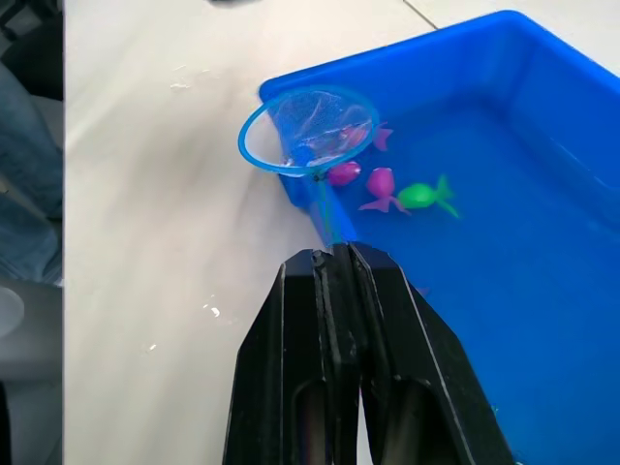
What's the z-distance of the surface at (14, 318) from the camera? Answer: Around 13.7 inches.
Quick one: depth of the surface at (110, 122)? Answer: Looks like 14.2 inches.
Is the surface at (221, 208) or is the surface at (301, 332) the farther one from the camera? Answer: The more distant is the surface at (221, 208).
